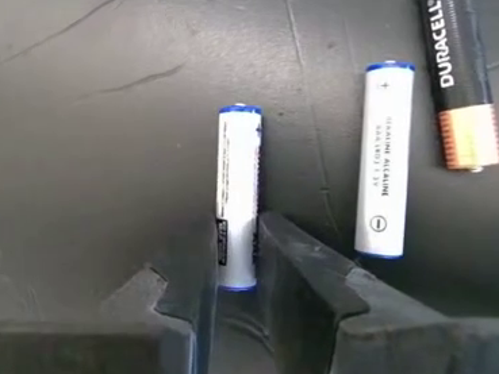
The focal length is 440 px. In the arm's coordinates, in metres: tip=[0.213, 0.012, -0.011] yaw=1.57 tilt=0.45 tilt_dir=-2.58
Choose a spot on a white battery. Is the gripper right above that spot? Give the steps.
White battery: at (238, 193)
Spot straight below the gripper: (238, 230)
Offset right in the picture ≈ 0.001 m
Offset up in the picture ≈ 0.009 m
Picture right, in the arm's axes = (cos(yaw), sin(yaw)) = (cos(1.57), sin(1.57)) = (0.001, 1.000)
Picture up, in the arm's axes = (-sin(yaw), cos(yaw)) = (-1.000, 0.001)
Move = offset right * picture right + offset up * picture up = 0.001 * (0.001, 1.000) + 0.009 * (-1.000, 0.001) = (-0.009, 0.001) m
Goal = tip + move = (0.213, 0.012) + (-0.009, 0.001) = (0.204, 0.013) m
Distance to move = sqrt((-0.009)^2 + 0.001^2) = 0.009 m
Lined up (within 0.02 m)? 0.009 < 0.02, so yes
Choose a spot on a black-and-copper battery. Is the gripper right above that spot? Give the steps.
Black-and-copper battery: at (460, 65)
Spot straight below the gripper: (238, 230)
Offset right in the picture ≈ 0.050 m
Offset up in the picture ≈ 0.038 m
Picture right, in the arm's axes = (cos(yaw), sin(yaw)) = (cos(1.57), sin(1.57)) = (0.001, 1.000)
Picture up, in the arm's axes = (-sin(yaw), cos(yaw)) = (-1.000, 0.001)
Move = offset right * picture right + offset up * picture up = 0.050 * (0.001, 1.000) + 0.038 * (-1.000, 0.001) = (-0.038, 0.050) m
Goal = tip + move = (0.213, 0.012) + (-0.038, 0.050) = (0.175, 0.062) m
Distance to move = sqrt((-0.038)^2 + 0.050^2) = 0.063 m
Lined up (within 0.02 m)? 0.063 >= 0.02, so no
